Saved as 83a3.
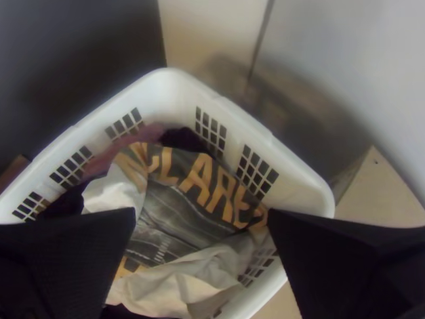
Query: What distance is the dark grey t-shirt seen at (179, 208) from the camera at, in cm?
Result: ~35.7 centimeters.
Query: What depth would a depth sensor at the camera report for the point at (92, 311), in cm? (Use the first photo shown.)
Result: ~6.1 centimeters.
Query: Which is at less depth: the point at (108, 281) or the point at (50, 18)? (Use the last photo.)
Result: The point at (108, 281).
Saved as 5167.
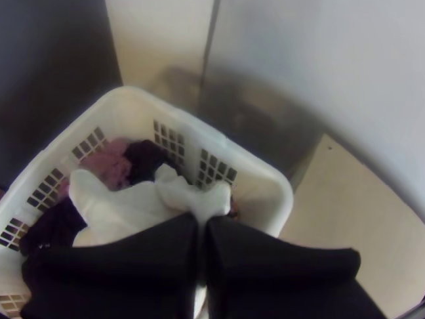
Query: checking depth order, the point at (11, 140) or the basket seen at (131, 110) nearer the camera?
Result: The basket seen at (131, 110).
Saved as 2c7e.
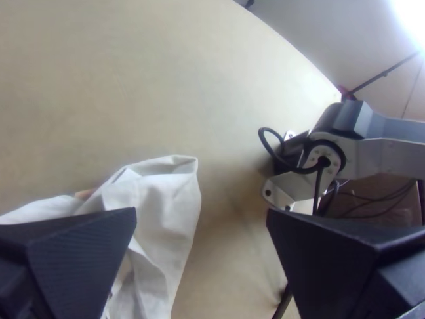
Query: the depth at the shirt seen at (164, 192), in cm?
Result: ~22.3 centimeters.
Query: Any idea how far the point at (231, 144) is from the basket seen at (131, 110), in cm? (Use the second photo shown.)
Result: ~23.2 centimeters.
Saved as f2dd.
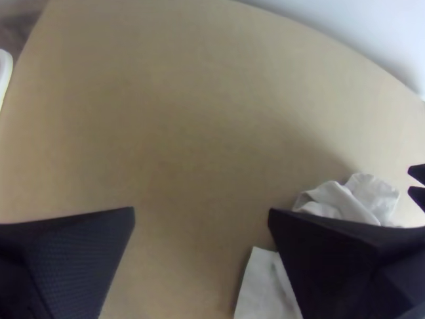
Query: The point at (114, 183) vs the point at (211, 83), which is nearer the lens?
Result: The point at (114, 183).
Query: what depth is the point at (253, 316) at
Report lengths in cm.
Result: ~23.6 centimeters.
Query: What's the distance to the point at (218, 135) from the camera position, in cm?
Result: ~26.4 centimeters.
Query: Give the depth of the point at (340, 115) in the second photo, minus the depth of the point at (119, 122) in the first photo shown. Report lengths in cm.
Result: 8.2 centimeters.
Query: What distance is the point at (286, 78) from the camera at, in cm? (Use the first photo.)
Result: ~58.9 centimeters.
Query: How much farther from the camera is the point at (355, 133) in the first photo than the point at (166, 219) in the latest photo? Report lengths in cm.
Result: 26.4 centimeters.
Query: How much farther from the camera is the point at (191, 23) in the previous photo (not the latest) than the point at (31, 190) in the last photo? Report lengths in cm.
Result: 11.0 centimeters.
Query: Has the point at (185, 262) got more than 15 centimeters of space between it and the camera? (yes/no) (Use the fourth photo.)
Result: Yes.
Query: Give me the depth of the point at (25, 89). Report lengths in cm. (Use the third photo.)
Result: ~19.1 centimeters.
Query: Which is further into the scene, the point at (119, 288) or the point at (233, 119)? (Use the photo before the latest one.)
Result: The point at (233, 119).
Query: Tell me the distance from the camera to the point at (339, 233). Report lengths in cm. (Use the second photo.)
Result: ~32.9 centimeters.
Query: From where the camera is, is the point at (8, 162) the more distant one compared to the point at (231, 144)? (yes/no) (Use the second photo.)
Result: Yes.
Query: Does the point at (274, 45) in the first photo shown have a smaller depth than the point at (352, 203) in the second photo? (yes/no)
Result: No.
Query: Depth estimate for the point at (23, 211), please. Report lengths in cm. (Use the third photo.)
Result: ~16.4 centimeters.
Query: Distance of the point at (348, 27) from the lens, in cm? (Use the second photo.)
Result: ~33.9 centimeters.
